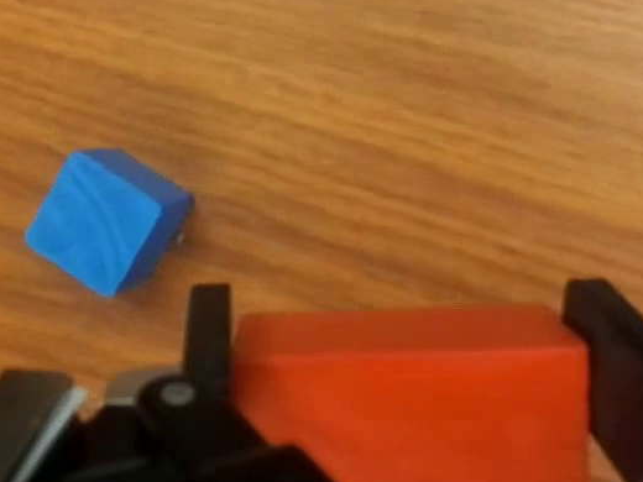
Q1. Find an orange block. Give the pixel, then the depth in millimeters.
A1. (422, 438), 157 millimetres

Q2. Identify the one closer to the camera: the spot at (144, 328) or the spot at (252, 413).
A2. the spot at (252, 413)

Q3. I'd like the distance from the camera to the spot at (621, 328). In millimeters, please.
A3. 148 millimetres

